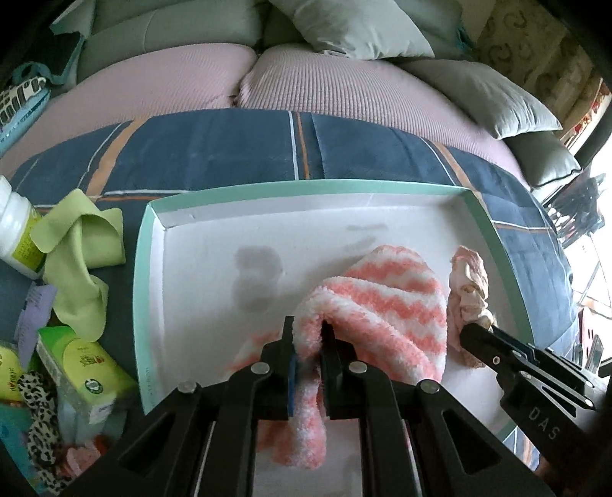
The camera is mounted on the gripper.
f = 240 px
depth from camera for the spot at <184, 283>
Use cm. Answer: approximately 13.7 cm
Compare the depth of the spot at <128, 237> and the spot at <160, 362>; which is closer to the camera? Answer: the spot at <160, 362>
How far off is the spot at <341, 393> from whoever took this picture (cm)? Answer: approximately 7.1 cm
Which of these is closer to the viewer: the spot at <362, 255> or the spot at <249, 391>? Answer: the spot at <249, 391>
